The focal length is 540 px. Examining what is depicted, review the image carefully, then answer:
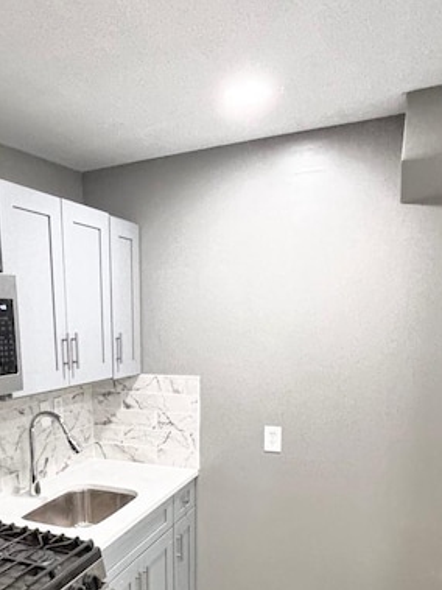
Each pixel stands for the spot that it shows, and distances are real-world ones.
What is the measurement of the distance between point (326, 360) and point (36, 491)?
143cm

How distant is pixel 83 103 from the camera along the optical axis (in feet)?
6.87

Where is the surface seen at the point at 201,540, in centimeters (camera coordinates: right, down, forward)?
(-9, 130, 267)

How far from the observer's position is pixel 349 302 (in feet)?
8.32

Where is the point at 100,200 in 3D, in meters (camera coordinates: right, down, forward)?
(-0.65, -0.46, 2.97)

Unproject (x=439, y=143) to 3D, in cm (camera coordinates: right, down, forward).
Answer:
(73, -47, 226)

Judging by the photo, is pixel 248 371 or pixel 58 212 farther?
pixel 248 371

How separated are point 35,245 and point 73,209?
33cm

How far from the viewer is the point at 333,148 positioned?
8.54 ft

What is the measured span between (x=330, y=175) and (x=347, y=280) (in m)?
0.44

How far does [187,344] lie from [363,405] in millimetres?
872

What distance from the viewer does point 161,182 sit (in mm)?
2852

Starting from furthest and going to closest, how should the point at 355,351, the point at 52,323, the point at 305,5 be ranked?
the point at 355,351 → the point at 52,323 → the point at 305,5

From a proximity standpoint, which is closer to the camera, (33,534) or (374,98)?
(33,534)

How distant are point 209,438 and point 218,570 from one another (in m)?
0.71

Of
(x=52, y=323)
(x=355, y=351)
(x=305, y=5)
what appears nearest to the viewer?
(x=305, y=5)

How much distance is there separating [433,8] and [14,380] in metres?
1.56

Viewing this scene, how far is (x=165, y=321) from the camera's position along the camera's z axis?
280 cm

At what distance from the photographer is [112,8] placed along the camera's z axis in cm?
153

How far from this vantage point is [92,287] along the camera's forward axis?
242 cm

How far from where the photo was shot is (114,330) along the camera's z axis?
257 centimetres

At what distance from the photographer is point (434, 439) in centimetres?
238
